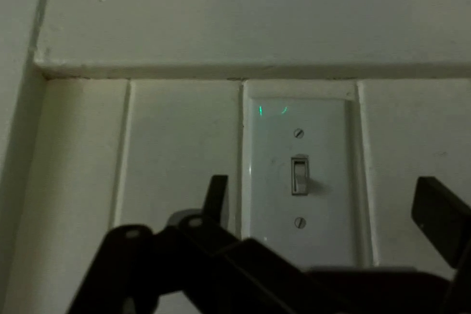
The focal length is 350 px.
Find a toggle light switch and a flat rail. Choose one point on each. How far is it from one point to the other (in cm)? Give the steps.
Toggle light switch: pixel (299, 178), depth: about 23.3 cm
Flat rail: pixel (279, 19), depth: about 25.4 cm
Offset in the image plane: about 11.4 cm
Depth offset = 25.4 - 23.3 = 2.1 cm
Distance = sqrt(offset in the image plane^2 + depth offset^2) = sqrt(11.4^2 + 2.1^2) = 11.6 cm
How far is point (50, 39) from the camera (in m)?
0.253
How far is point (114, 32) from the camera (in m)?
0.254
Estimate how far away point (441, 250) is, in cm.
13.8
